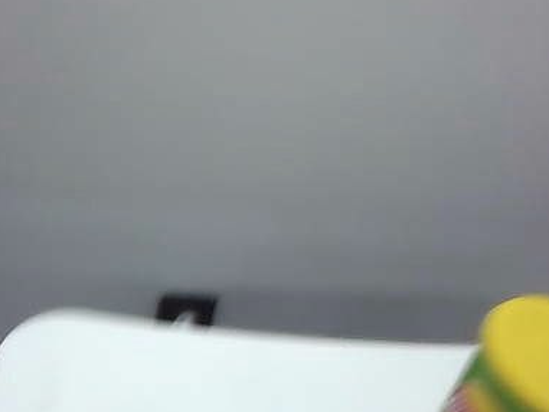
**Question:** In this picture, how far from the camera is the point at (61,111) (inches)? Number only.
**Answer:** 29.7

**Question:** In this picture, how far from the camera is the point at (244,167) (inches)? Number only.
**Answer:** 33.0

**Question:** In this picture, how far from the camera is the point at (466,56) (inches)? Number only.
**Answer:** 31.3

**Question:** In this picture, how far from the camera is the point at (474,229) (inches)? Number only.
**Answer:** 37.9

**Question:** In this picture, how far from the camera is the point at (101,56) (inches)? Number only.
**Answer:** 28.4

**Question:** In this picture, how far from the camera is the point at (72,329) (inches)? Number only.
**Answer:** 19.8

